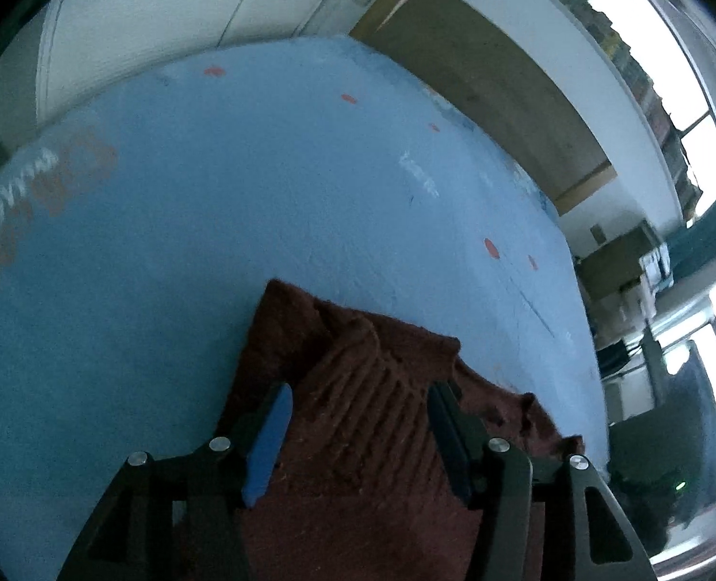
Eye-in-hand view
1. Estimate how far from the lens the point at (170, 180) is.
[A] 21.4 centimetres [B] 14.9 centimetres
[A] 21.4 centimetres
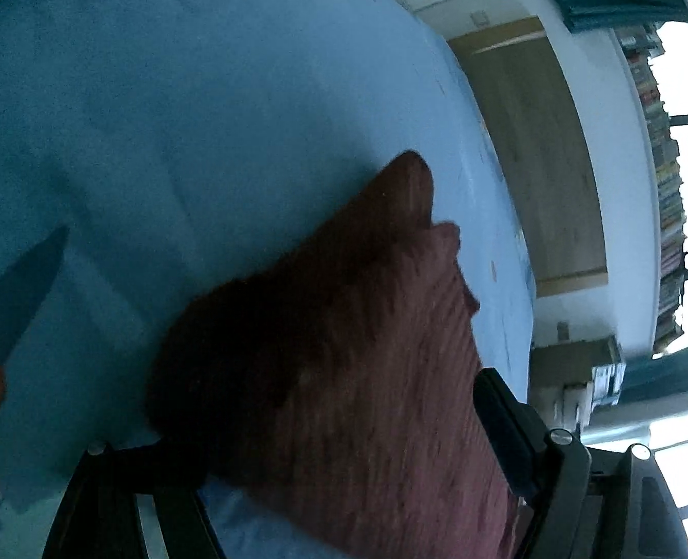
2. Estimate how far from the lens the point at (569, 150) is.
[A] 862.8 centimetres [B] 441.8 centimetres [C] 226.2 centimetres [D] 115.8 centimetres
[D] 115.8 centimetres
